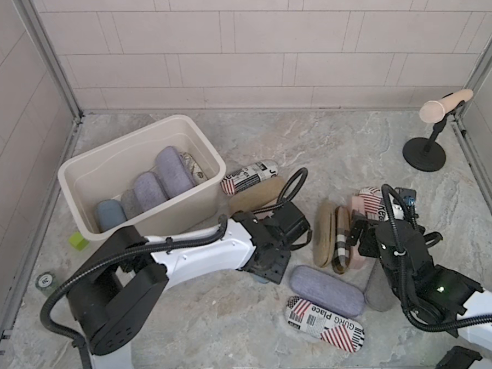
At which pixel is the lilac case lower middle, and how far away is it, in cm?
(150, 193), 94.4 cm
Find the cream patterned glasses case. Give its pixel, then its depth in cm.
(195, 174), 99.1 cm
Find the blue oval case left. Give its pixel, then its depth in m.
(110, 211), 0.961 m
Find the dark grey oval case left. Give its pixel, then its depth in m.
(131, 204), 0.975 m
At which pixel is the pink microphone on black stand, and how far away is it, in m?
(428, 155), 1.102 m
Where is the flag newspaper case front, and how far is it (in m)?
(342, 333), 0.792 m
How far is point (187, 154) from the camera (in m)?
1.03
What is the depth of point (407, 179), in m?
1.07
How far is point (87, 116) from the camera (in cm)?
121.3
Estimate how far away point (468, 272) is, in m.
0.90
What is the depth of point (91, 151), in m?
0.89
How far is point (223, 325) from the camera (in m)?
0.83
